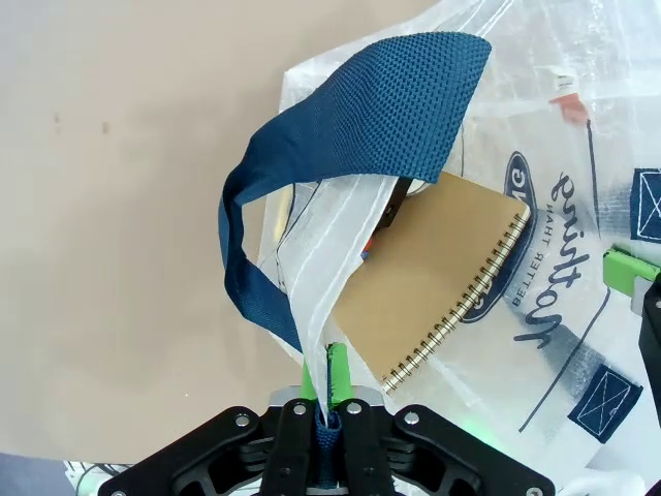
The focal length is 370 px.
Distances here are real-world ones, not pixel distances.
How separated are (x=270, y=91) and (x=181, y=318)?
24.6cm

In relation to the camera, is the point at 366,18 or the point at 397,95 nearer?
the point at 397,95

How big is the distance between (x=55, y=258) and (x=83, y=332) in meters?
0.09

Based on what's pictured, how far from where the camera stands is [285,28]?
30.9cm

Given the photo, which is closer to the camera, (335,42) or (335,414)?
(335,414)

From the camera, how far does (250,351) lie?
396mm

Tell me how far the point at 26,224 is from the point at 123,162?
131mm

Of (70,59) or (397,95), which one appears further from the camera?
(70,59)

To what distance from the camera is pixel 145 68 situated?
0.943 ft

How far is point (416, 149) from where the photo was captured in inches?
3.84

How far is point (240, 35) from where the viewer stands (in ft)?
0.99

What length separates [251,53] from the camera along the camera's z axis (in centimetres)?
31.1

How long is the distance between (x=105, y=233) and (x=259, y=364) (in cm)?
21.8

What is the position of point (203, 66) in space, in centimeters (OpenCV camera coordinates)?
(-12.7, -19.0, 30.3)

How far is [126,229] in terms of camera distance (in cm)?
32.6

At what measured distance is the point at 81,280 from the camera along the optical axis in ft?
1.06

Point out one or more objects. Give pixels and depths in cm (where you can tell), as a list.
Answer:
- navy strap (362, 113): 10.1 cm
- flat tan spiral-bound pack (433, 279)

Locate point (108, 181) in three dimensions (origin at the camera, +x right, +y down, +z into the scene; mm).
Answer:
(-222, -83, 308)
